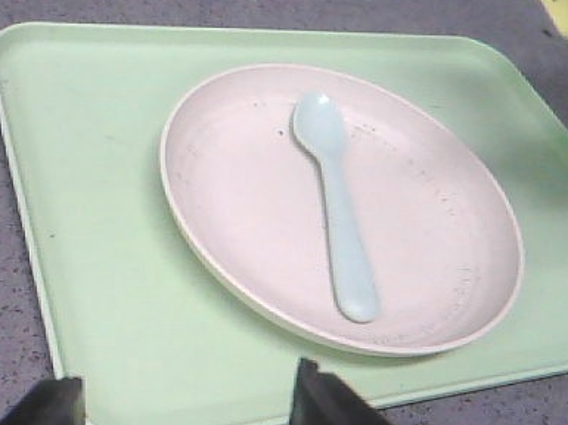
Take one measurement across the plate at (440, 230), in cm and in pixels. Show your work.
Real span ≈ 19.5 cm
Edges: (167, 124), (514, 298)
Span in pixels = √((514 − 167)² + (298 − 124)²) = 388 px
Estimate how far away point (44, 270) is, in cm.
33.1
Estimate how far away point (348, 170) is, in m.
0.426
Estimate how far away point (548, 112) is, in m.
0.514
